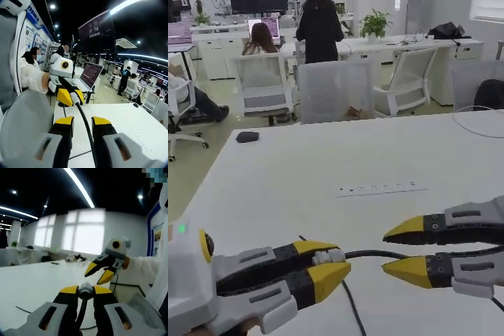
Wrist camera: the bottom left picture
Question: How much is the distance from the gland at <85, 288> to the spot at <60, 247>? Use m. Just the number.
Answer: 3.07

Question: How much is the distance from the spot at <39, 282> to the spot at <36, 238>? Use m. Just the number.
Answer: 4.08

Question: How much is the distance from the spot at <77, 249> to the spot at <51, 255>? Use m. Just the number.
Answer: 1.00

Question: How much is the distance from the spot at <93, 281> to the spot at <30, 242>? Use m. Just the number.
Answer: 4.78

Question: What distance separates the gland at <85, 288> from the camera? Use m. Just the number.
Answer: 0.10

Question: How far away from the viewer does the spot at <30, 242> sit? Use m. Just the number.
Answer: 3.87

